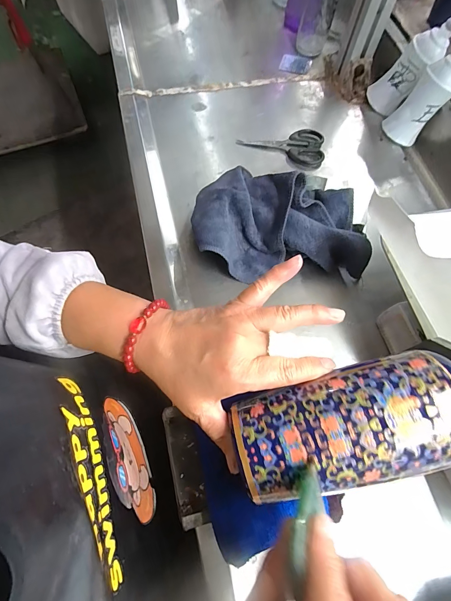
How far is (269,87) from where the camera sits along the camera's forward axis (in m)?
0.568

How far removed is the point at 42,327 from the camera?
0.251 meters

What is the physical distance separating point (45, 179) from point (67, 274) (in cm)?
149.2

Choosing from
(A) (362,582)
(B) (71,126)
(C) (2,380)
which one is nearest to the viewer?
(A) (362,582)

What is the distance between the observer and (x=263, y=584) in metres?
0.160

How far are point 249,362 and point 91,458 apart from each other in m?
0.132

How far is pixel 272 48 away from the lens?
2.110 feet

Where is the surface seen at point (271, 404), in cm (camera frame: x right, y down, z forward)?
(3.3, 7.6, 21.8)

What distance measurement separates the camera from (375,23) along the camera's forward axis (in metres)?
0.515

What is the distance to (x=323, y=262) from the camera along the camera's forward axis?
1.254 feet

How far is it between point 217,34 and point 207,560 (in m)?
0.842

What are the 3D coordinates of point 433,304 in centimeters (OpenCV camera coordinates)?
(18.0, 0.6, 27.6)

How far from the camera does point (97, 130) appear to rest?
140.6 centimetres

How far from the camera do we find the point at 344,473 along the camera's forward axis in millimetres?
193

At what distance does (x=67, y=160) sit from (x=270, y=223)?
1.403 meters

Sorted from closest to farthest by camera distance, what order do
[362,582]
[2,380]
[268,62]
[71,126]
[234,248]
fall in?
[362,582] → [2,380] → [234,248] → [268,62] → [71,126]

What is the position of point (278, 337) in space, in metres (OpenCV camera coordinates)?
(0.039, 0.029, 0.230)

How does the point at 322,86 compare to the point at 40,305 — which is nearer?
the point at 40,305

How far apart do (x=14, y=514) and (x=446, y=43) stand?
2.310ft

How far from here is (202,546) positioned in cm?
26.6

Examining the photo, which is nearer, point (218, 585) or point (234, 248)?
point (218, 585)

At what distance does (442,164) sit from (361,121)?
157mm

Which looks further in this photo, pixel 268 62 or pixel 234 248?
pixel 268 62
